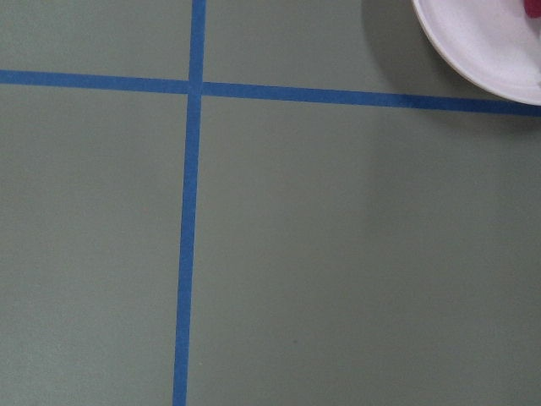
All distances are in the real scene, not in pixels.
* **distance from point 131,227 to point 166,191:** 3.6 cm
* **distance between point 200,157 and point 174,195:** 3.4 cm
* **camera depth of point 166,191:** 28.7 cm
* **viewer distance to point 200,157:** 28.8 cm
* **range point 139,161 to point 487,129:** 26.0 cm
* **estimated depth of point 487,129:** 29.5 cm
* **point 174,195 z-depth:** 28.8 cm
